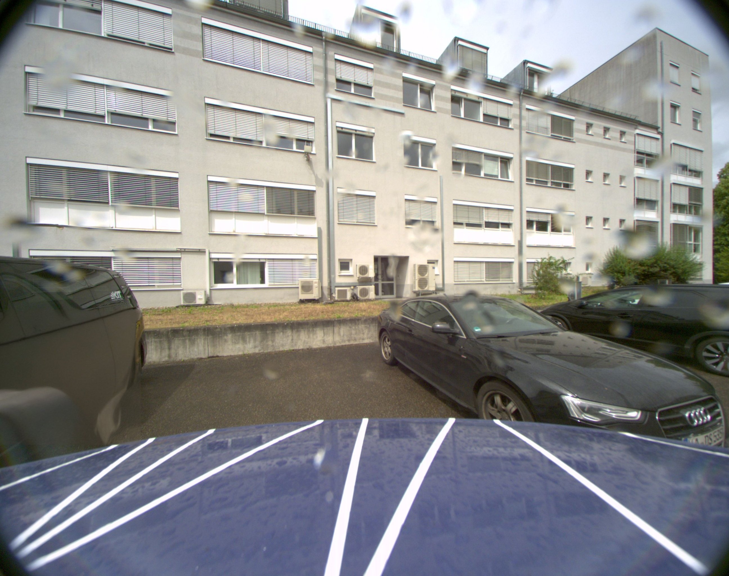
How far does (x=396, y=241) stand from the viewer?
41.4 ft

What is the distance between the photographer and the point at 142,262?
11.2 m

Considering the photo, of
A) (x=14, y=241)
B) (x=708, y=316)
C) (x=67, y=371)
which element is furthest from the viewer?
(x=14, y=241)

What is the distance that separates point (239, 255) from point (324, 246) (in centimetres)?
352

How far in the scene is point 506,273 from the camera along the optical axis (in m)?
14.9

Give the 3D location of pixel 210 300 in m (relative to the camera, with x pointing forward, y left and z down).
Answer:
(10.20, 6.18, 0.39)

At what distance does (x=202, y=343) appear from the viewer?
5356 mm

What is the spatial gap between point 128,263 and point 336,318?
8326 millimetres

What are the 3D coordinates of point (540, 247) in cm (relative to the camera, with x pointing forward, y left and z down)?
(1580, -1076, -270)

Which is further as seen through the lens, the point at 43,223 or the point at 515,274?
the point at 515,274

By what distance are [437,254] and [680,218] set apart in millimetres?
22817

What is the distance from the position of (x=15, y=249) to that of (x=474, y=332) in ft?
46.0

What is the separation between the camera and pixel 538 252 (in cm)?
1563

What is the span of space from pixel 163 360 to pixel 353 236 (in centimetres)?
858

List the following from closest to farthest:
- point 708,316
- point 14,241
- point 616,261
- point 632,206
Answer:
point 708,316 → point 14,241 → point 616,261 → point 632,206

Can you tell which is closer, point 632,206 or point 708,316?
point 708,316

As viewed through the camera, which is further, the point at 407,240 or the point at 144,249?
the point at 407,240

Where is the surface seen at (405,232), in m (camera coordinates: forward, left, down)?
(12.77, -1.98, -2.90)

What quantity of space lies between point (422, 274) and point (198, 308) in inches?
377

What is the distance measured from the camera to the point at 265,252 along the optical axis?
10765mm

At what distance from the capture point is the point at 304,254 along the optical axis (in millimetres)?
11253

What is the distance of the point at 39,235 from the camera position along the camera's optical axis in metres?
8.58

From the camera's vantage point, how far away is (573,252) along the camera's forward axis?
16565 millimetres
